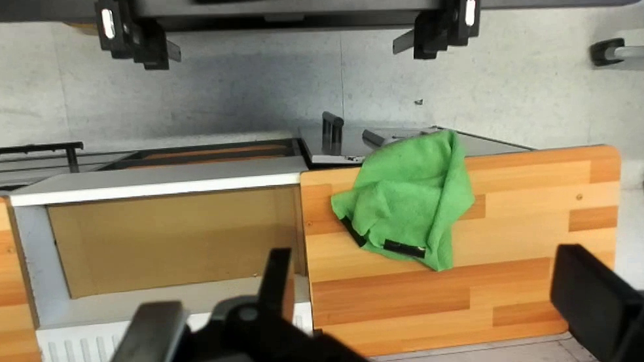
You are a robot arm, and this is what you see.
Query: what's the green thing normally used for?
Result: wiping and drying
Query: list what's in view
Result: green cloth, wooden countertop, open drawer or cabinet section, black gripper parts
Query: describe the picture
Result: A crumpled green cloth lies on a striped wood surface next to an open white-edged compartment, with dark gripper parts at the bottom and a pale floor behind.
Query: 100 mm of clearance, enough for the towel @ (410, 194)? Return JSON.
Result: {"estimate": false}
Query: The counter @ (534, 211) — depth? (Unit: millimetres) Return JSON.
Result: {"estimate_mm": 593}
